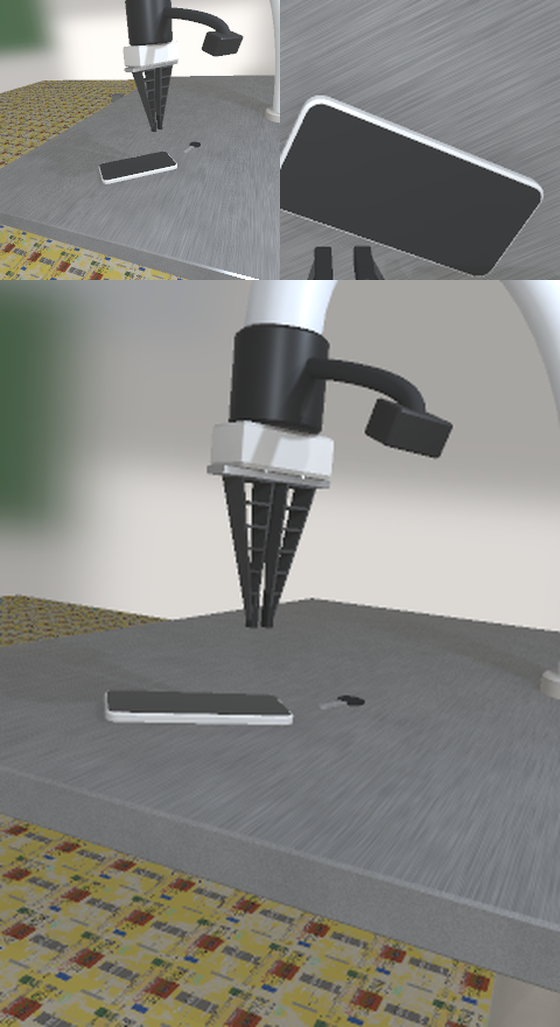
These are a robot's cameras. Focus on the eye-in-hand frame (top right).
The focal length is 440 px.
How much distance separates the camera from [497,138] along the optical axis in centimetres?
24.6

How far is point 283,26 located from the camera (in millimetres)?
192

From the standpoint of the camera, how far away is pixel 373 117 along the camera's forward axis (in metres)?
0.218

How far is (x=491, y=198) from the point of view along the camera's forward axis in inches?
9.96

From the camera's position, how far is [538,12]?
0.219m

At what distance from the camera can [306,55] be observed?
20.1 cm

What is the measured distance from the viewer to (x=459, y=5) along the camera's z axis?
8.19 inches

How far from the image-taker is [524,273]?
295mm
